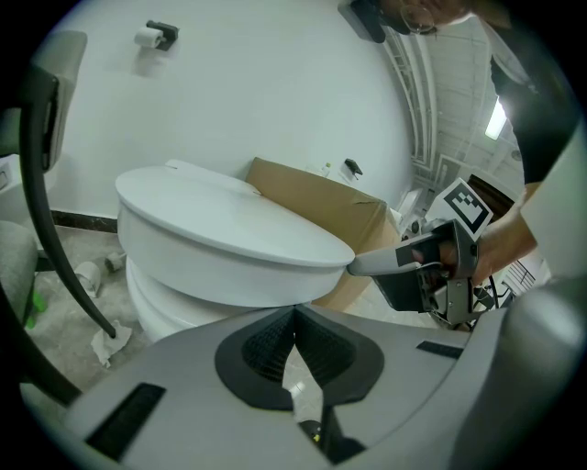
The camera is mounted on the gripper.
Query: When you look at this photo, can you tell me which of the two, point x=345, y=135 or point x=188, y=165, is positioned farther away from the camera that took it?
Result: point x=345, y=135
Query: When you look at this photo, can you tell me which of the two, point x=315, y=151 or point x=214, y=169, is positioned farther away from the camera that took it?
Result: point x=315, y=151
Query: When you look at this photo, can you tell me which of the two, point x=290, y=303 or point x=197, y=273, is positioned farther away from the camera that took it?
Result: point x=290, y=303
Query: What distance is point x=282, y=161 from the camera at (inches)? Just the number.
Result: 35.7
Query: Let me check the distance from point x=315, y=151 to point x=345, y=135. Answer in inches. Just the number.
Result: 15.9
